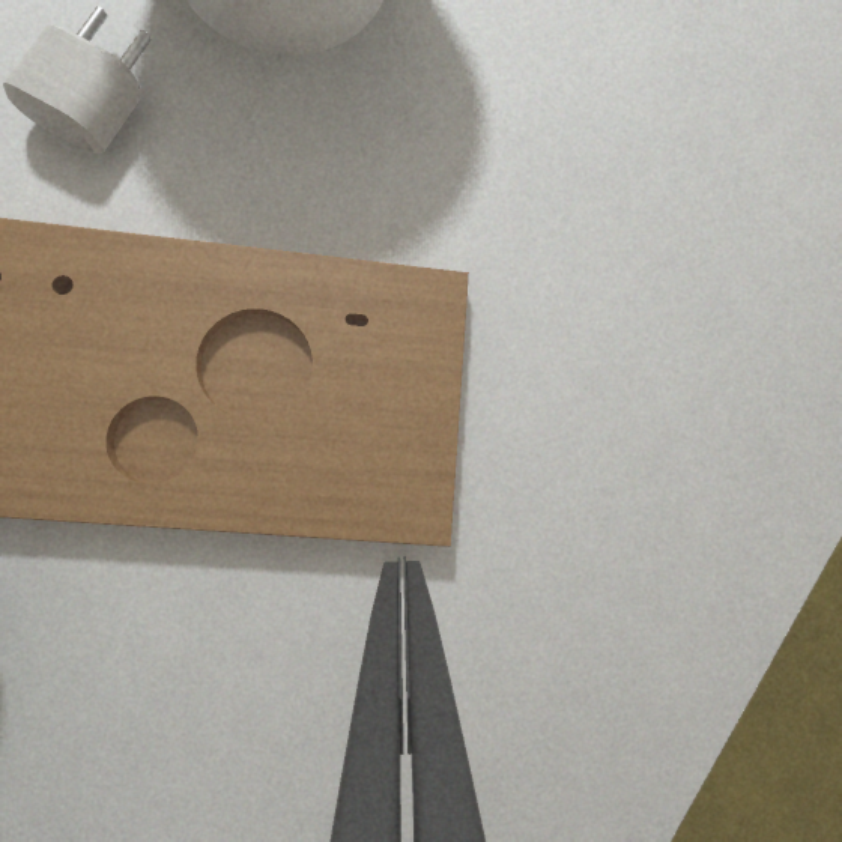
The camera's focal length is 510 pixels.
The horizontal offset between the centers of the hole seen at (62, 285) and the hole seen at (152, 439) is 6.7 centimeters.
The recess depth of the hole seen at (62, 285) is 0.8 centimeters.
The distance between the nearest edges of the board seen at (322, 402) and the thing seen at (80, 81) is 3.3 centimeters.
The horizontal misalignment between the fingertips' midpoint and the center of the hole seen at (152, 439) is 9.5 centimeters.
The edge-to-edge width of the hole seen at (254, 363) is 4.3 centimeters.
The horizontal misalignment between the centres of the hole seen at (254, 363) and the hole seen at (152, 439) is 4.5 centimeters.
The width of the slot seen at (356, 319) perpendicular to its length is 0.5 centimeters.
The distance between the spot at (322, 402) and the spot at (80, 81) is 14.6 centimeters.
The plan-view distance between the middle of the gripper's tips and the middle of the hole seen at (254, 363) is 8.6 centimeters.
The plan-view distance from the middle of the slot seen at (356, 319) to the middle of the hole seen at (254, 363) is 4.2 centimeters.
